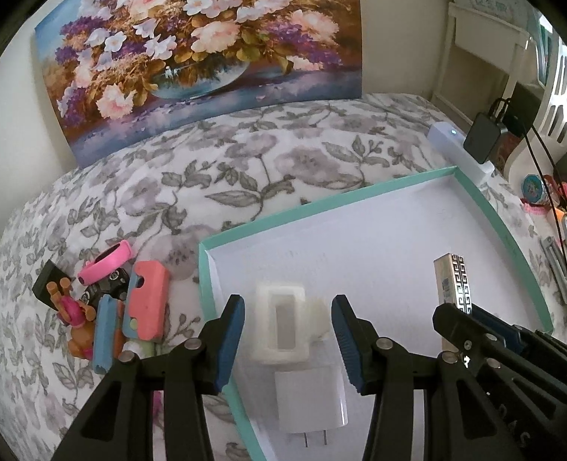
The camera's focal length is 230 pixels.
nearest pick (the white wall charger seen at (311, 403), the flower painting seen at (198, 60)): The white wall charger
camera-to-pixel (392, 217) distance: 20.3 cm
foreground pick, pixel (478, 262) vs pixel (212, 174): Pixel (478, 262)
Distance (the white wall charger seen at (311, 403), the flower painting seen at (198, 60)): 43.3 cm
